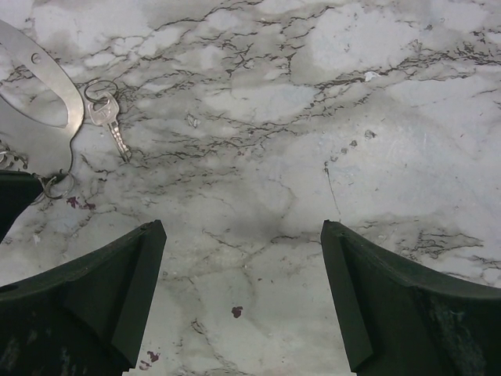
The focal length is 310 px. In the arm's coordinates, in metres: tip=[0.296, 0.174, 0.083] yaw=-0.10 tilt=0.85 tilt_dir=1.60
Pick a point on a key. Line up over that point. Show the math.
Key: at (105, 115)
Spot straight below the gripper: (260, 215)
Error right in the picture ~ -0.114 m
Error up in the picture ~ 0.075 m
Picture right, in the arm's axes = (cos(yaw), sin(yaw)) = (cos(-0.10), sin(-0.10)) = (0.995, -0.100)
Picture up, in the arm's axes = (-sin(yaw), cos(yaw)) = (0.100, 0.995)
Move = error right * picture right + error up * picture up = -0.114 * (0.995, -0.100) + 0.075 * (0.100, 0.995) = (-0.106, 0.086) m
Goal = tip + move = (0.296, 0.174) + (-0.106, 0.086) = (0.190, 0.260) m
Length of the move = sqrt((-0.106)**2 + 0.086**2) = 0.136 m
Lined up already (within 0.02 m)? 0.136 >= 0.02, so no
